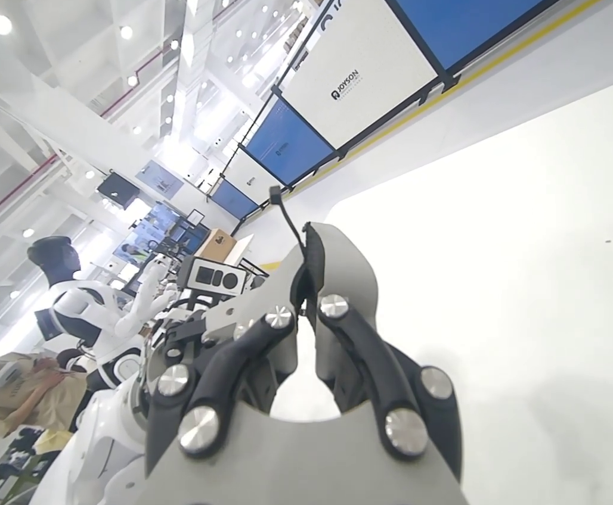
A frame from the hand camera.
Which is the more distant of the point at (359, 128) and the point at (16, 104)? Tell me briefly.
Answer:
Probably the point at (16, 104).
What's the depth of the point at (268, 134) in this frame? Tell me briefly.
Answer:
Approximately 3.3 m.
Pick the nearer of the point at (609, 217) and the point at (333, 140). Tell me briefly.
Answer:
The point at (609, 217).
i need the depth for the point at (376, 84)
Tell me briefly.
Answer:
Looks like 2.3 m.
Please report the distance between the lens and the point at (333, 190). Answer in a sentence.
Answer:
It's 2.7 m away.
How far do you reckon the point at (333, 140) is from the point at (333, 190)? Answer in a sentence.
Answer:
It's about 0.7 m.
